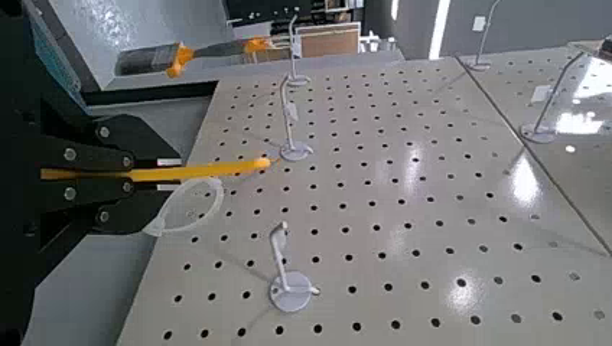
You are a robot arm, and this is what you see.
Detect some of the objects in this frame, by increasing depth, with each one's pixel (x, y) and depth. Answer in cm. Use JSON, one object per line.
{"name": "white hook stand", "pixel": [290, 291], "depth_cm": 25.1}
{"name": "white hook stand", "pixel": [537, 133], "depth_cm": 35.9}
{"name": "white hook stand", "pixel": [293, 150], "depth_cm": 37.6}
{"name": "white hook stand", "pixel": [478, 65], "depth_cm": 48.2}
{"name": "white hook stand", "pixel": [295, 80], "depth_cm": 50.1}

